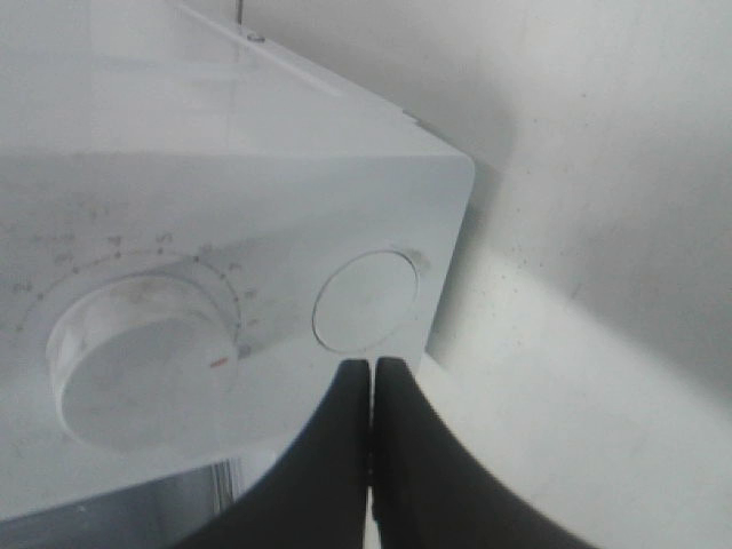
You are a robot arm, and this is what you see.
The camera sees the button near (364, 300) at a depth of 164 mm.
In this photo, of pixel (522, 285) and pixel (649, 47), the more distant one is pixel (522, 285).
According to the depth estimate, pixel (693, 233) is 129 mm from the camera.
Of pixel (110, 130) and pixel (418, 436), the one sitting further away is pixel (110, 130).
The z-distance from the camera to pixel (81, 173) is 109 mm.
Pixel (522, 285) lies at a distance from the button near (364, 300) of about 49 mm.
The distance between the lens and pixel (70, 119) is 120 mm.
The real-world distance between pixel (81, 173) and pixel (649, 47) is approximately 127 mm.
